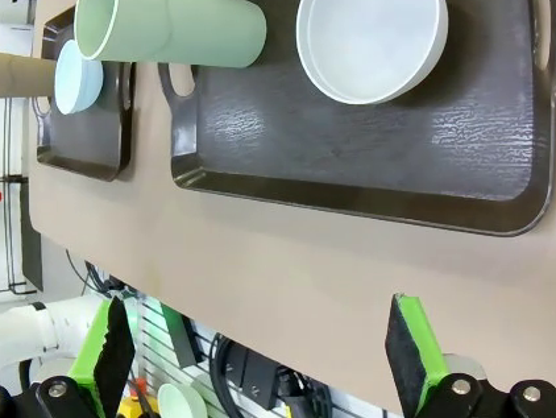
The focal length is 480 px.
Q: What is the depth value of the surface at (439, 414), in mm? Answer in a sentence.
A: In camera coordinates, the surface at (439, 414) has a depth of 90 mm.
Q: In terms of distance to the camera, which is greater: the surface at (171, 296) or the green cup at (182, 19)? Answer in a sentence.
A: Of the pair the surface at (171, 296) and the green cup at (182, 19), the one farther out is the surface at (171, 296).
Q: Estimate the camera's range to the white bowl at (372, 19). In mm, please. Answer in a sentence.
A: The scene depth at the white bowl at (372, 19) is 330 mm.
